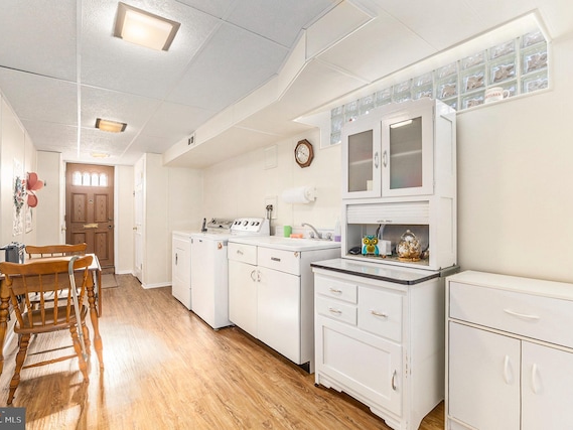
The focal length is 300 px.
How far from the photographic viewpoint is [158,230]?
5.17 metres

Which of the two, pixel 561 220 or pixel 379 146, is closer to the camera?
pixel 561 220

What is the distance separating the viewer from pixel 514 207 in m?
1.82

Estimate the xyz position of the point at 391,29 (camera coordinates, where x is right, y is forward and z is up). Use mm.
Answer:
(547, 1572, 973)

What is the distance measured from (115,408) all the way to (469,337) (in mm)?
2173

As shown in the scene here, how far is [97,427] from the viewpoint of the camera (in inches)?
66.4

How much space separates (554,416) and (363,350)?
2.86ft

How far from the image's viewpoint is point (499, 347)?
1.52 meters

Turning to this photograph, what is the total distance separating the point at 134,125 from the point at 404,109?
315cm

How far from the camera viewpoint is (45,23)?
5.62ft

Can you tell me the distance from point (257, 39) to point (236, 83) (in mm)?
655

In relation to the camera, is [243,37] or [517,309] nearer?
[517,309]

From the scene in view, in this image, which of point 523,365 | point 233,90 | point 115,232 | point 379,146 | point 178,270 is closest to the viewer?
point 523,365

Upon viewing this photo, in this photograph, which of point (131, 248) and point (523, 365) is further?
point (131, 248)

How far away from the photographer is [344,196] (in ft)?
7.78

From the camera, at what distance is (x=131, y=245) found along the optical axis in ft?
20.8

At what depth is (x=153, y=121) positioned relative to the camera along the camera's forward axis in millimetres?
3478

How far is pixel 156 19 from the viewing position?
171 centimetres

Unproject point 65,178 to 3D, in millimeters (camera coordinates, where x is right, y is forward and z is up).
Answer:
(-4386, 5747, 720)

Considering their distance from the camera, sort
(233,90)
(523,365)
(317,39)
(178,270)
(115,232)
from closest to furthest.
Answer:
1. (523,365)
2. (317,39)
3. (233,90)
4. (178,270)
5. (115,232)

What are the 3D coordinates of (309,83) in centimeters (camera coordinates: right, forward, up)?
(16, 213, 95)

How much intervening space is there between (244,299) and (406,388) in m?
1.72

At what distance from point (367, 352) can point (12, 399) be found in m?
2.32
